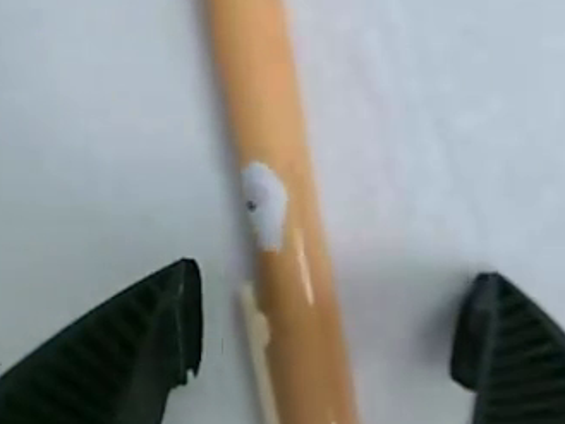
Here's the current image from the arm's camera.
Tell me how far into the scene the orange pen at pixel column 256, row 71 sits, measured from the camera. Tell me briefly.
Close to 131 mm.
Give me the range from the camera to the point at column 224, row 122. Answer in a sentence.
Its depth is about 140 mm.
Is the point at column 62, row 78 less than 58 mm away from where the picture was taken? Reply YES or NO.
NO
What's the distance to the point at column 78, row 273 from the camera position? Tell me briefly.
144 mm, roughly.
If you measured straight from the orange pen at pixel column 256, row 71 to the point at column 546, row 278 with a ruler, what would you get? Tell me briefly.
Close to 63 mm.
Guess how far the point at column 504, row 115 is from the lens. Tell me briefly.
Roughly 137 mm from the viewpoint.
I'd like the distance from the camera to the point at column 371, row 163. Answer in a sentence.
The depth is 139 mm.
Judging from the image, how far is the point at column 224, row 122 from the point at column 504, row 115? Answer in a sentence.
It's about 49 mm.
